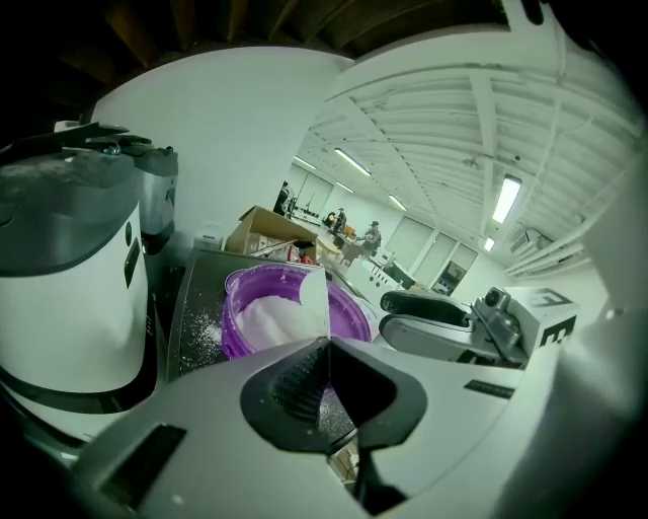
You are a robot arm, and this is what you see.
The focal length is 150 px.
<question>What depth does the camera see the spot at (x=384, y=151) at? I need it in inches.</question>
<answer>around 94.7 inches</answer>
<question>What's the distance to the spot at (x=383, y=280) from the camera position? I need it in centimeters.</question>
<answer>around 301.4 centimeters</answer>
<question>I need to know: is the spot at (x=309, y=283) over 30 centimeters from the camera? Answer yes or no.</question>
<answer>no</answer>
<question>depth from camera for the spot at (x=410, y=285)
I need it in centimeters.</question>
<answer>around 468.0 centimeters</answer>
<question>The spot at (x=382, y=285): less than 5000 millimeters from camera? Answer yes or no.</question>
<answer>yes</answer>
